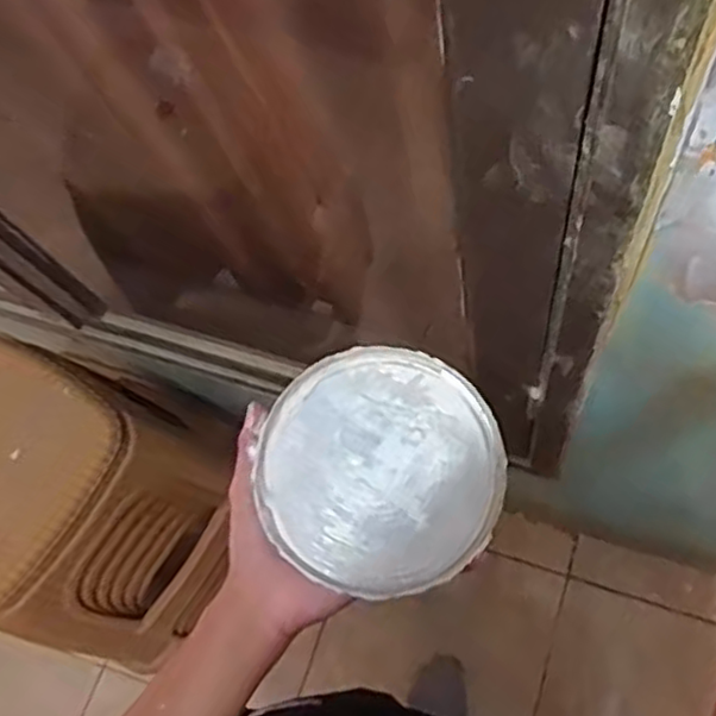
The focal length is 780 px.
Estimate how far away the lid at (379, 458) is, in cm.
48.3
